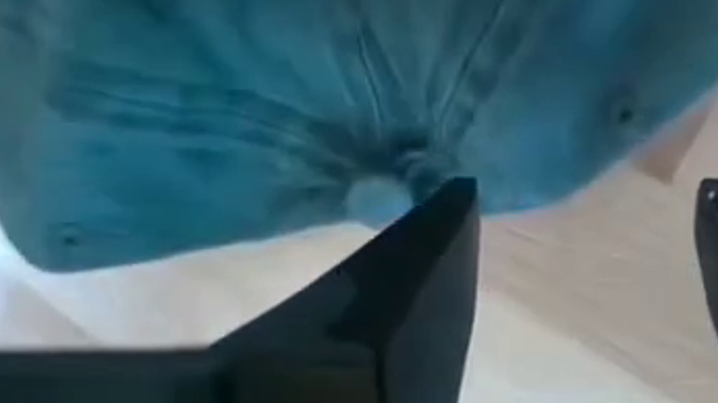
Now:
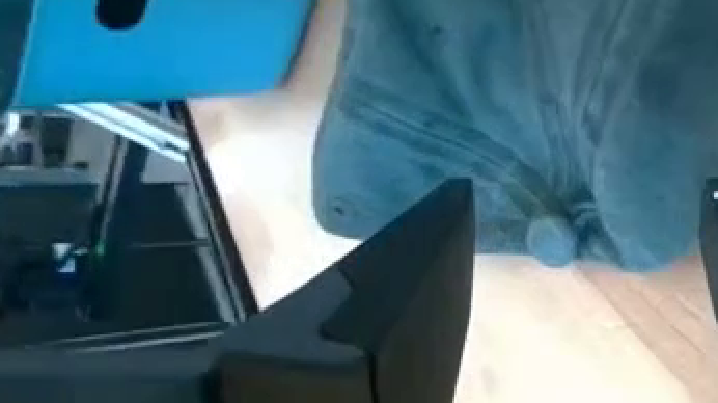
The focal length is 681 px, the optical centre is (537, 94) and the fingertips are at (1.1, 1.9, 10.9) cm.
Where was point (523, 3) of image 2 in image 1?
out of view
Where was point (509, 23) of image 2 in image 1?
out of view
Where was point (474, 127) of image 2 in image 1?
[239, 88]
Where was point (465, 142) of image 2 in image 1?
[234, 108]
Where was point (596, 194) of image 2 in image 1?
[457, 145]
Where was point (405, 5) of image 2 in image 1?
out of view
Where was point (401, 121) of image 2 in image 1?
[151, 104]
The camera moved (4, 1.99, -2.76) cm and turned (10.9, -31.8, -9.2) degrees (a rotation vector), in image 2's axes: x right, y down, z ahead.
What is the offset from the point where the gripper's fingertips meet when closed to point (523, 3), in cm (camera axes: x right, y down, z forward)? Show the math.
Same point in image 1: out of view, so can't triangulate
Depth: about 17.1 cm
Right of the camera = (x - centre x) * depth / focal length = (523 - 537) * 17.1 / 681 = -0.4 cm
Down from the camera = (y - centre y) * depth / focal length = (3 - 94) * 17.1 / 681 = -2.3 cm
Offset = (right, down, depth) - fingertips = (-0.4, -2.3, 17.1) - (1.1, 1.9, 10.9) = (-1.5, -4.2, 6.2) cm
Between the fingers? no
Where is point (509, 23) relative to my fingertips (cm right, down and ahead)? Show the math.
Same point in image 1: out of view, so can't triangulate
Depth: about 17.7 cm
Right of the camera = (x - centre x) * depth / focal length = (509 - 537) * 17.7 / 681 = -0.7 cm
Down from the camera = (y - centre y) * depth / focal length = (23 - 94) * 17.7 / 681 = -1.8 cm
Offset = (right, down, depth) - fingertips = (-0.7, -1.8, 17.7) - (1.1, 1.9, 10.9) = (-1.8, -3.7, 6.8) cm
Between the fingers? no
